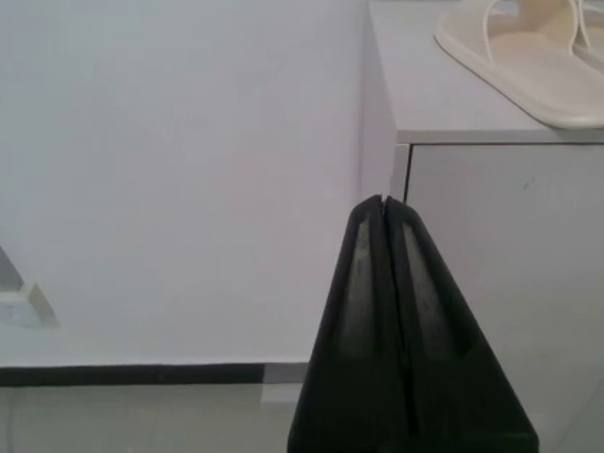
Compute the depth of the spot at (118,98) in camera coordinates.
0.493 meters

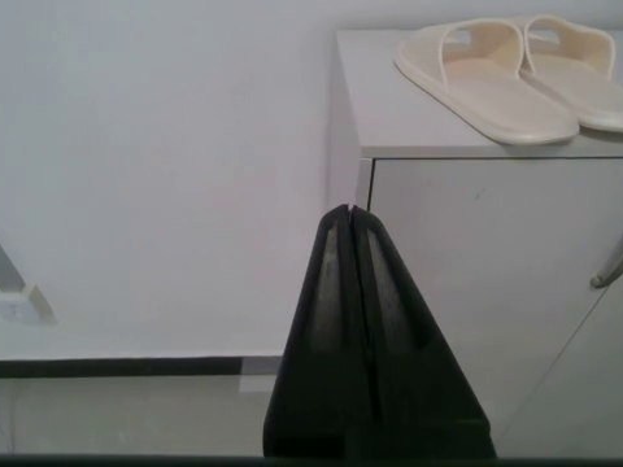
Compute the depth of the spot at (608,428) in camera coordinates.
0.521 meters

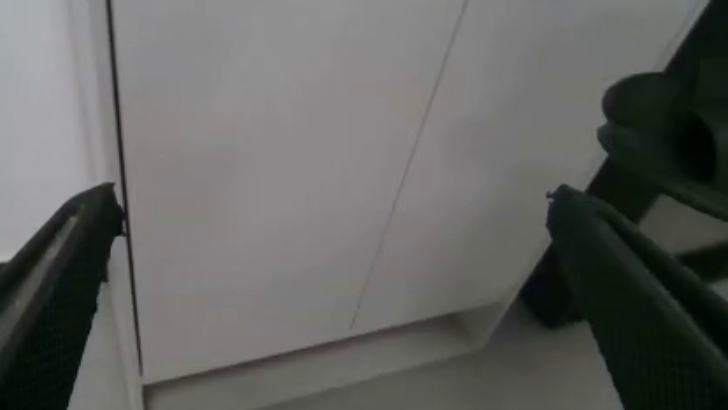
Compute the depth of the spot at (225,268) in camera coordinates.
0.410 meters

